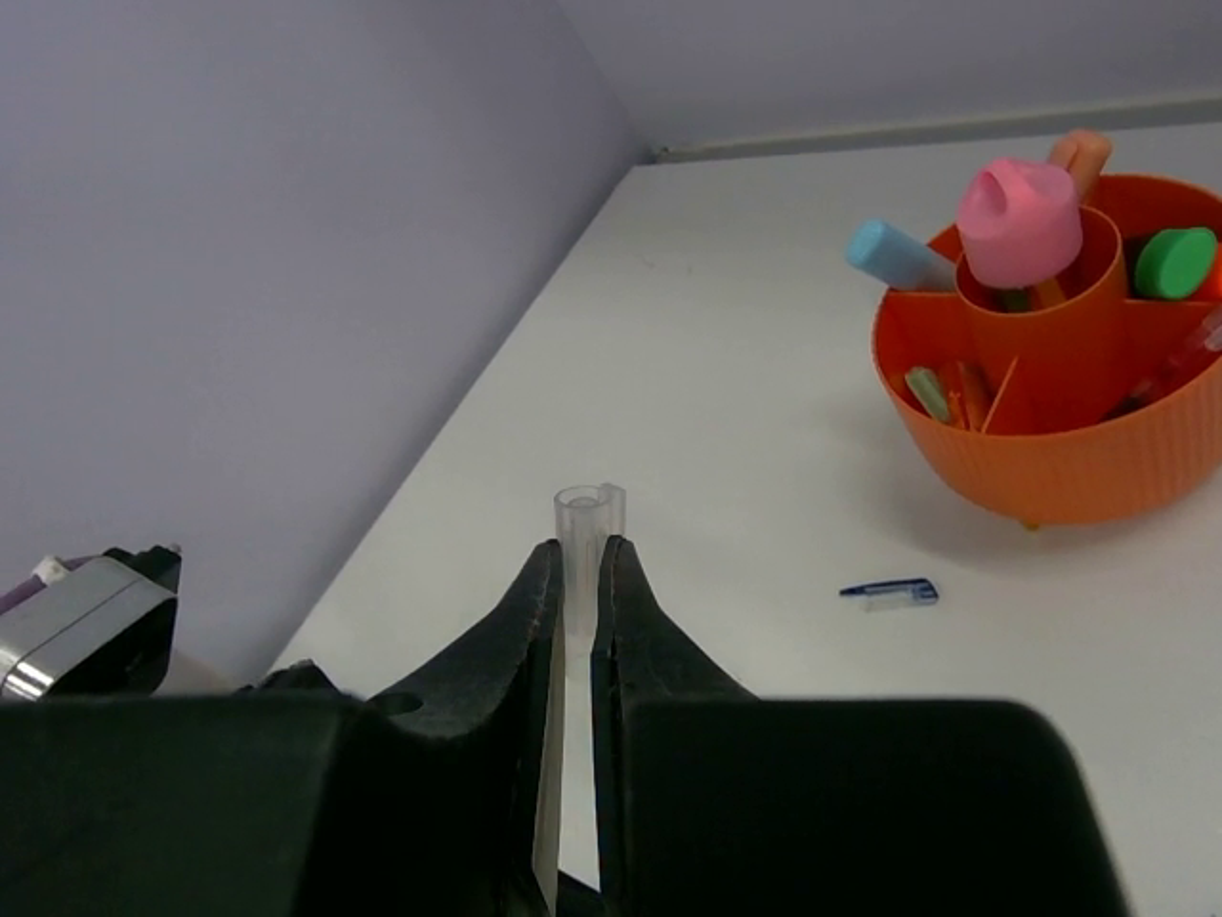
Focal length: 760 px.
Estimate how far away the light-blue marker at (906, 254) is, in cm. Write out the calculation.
Real span: about 2.3 cm
Endpoints: (891, 284), (915, 239)
Span in pixels = sqrt((915 - 891)^2 + (284 - 239)^2) = 51 px
Depth = focal length * real span / span in pixels = 760 * 2.3 / 51 = 34.3 cm
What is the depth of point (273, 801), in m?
0.031
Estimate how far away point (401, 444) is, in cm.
73.8
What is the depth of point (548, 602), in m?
0.109
